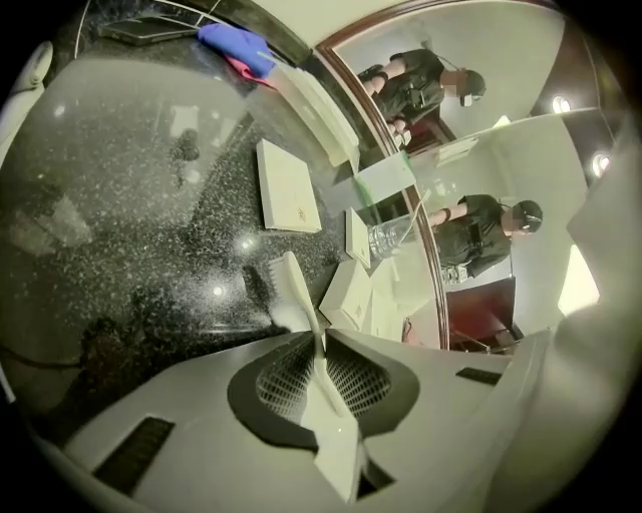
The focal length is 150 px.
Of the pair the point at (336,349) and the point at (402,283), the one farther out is the point at (402,283).
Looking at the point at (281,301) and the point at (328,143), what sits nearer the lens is the point at (281,301).
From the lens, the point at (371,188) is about 36.4 centimetres away.
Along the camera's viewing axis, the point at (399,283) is 37.6 centimetres out.
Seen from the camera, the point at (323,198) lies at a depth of 19.4 centimetres.
